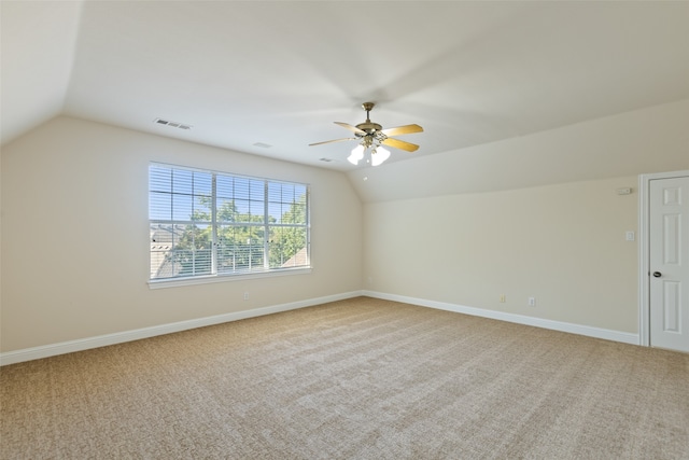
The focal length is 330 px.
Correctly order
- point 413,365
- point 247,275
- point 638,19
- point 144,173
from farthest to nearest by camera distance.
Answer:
point 247,275, point 144,173, point 413,365, point 638,19

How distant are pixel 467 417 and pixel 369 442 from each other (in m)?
0.82

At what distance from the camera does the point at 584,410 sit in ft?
8.40

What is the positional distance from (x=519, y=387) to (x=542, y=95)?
2.74 meters

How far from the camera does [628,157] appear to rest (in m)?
4.00

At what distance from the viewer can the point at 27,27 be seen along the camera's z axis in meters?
1.86

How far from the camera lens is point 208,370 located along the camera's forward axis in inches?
131

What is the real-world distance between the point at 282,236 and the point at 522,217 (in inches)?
158

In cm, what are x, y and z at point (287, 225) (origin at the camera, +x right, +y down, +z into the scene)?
(-105, -8, 603)

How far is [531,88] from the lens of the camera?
300cm

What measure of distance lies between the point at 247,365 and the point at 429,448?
6.74 feet

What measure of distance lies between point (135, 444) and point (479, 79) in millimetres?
3797

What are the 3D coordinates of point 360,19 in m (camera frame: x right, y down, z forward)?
(0.10, -1.35, 2.09)

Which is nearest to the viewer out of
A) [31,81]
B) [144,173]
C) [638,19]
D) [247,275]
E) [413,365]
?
[638,19]

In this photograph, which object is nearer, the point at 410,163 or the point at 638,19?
the point at 638,19

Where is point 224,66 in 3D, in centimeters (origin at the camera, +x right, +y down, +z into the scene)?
(-98, -133, 265)

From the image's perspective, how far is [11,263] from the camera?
3.50 metres

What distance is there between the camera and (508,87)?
2.99 meters

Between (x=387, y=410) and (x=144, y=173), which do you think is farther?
(x=144, y=173)

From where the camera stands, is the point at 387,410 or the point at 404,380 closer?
the point at 387,410

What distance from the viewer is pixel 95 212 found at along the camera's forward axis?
13.1 ft

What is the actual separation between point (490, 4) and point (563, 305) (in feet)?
14.2

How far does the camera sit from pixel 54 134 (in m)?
3.73
